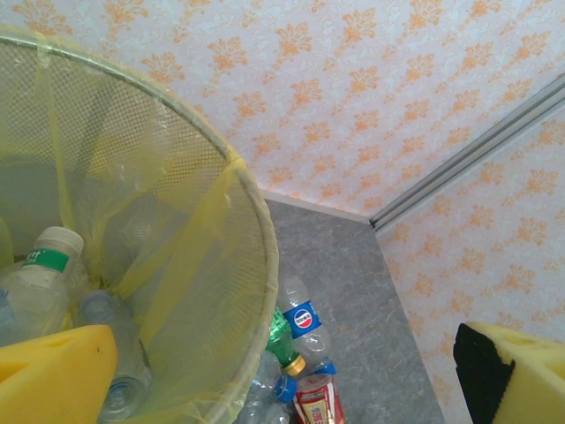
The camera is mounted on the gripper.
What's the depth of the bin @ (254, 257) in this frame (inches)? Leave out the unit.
9.5
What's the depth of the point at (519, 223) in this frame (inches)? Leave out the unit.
26.3
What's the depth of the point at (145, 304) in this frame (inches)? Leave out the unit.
13.9
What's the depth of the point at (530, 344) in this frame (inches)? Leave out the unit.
3.0
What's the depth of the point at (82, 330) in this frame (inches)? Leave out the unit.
3.4
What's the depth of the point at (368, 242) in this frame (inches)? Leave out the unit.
32.8
